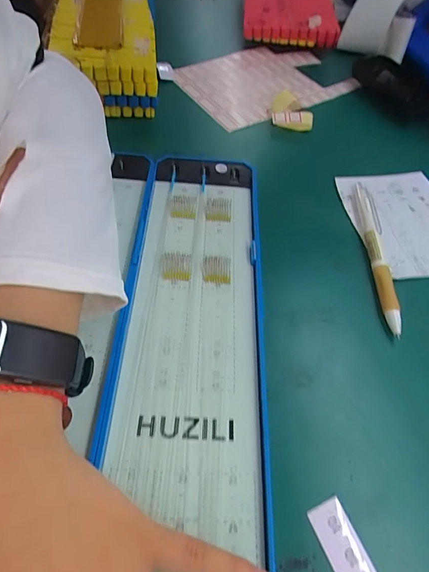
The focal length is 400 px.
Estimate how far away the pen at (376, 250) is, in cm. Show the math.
Edges: (357, 183), (397, 338)
True size parallel to the image plane ~ 12.3 cm
Apparent size = sqrt((397 - 357)**2 + (338 - 183)**2) = 160 px
Depth = focal length * true size / apparent size = 400 * 12.3 / 160 = 30.8 cm
